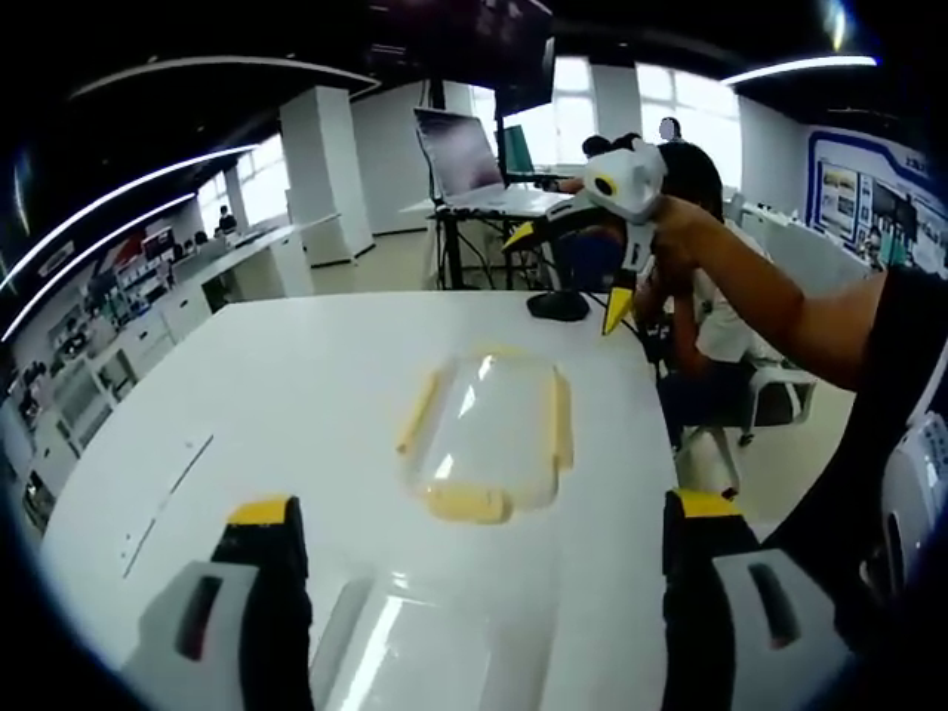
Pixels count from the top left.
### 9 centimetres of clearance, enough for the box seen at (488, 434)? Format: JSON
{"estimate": false}

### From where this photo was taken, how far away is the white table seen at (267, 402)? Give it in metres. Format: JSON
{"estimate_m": 0.376}

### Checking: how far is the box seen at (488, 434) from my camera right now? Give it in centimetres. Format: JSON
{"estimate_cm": 30.4}

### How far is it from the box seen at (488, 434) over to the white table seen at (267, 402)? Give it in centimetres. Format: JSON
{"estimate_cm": 32.8}

